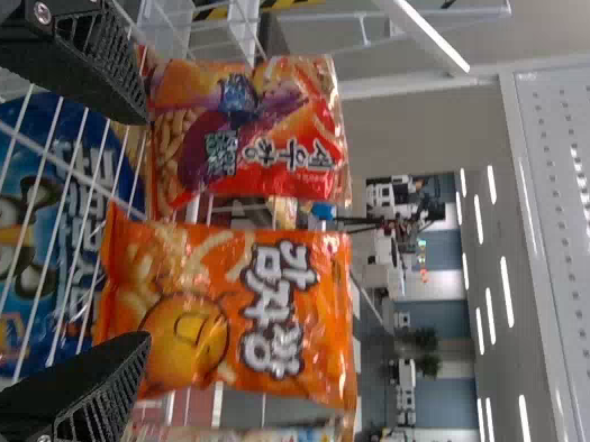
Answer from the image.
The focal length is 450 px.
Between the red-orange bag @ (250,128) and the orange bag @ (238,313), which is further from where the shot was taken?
The red-orange bag
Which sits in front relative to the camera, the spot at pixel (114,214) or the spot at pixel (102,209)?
The spot at pixel (114,214)
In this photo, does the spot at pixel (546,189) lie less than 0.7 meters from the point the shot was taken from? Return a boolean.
True
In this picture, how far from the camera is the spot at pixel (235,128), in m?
0.409 meters
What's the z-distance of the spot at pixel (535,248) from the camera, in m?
0.382 meters
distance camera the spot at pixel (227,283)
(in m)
0.357 meters
